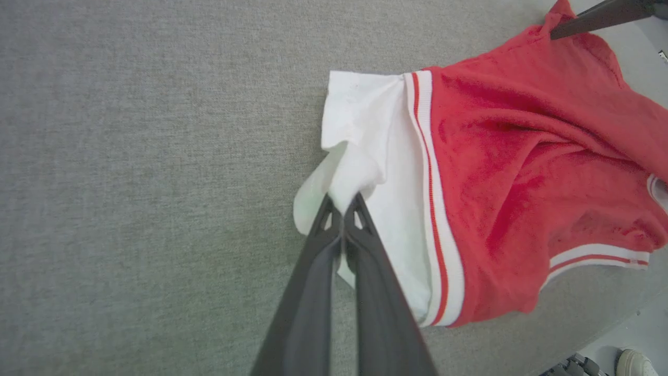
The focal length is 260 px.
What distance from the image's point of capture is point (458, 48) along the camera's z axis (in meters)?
0.203

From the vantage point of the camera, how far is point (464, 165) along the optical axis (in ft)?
0.549

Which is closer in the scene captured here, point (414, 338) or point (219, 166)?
point (414, 338)

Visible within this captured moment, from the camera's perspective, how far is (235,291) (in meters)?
0.118

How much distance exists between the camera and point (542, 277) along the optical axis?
14.5cm

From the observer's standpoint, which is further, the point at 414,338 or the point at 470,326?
the point at 470,326

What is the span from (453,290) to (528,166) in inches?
4.60

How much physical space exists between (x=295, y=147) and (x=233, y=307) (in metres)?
0.085

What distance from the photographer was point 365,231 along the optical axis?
80 mm

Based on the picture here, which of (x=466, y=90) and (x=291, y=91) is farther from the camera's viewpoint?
(x=466, y=90)

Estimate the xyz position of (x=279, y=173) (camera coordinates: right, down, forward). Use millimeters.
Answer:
(-29, -3, 136)

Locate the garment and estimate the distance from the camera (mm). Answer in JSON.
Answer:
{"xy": [512, 173], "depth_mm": 164}

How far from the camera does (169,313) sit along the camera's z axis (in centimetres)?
10.9

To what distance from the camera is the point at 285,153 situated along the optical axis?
0.457 feet

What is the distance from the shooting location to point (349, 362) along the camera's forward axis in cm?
12.7

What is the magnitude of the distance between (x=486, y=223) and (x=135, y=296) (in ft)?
0.613

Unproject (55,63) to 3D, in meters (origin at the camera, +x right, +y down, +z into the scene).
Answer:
(-0.142, -0.059, 0.121)

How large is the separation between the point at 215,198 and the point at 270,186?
27mm

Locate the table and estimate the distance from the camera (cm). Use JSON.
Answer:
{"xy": [130, 157], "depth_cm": 11.9}

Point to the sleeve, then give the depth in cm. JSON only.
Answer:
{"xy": [376, 130], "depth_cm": 14.5}
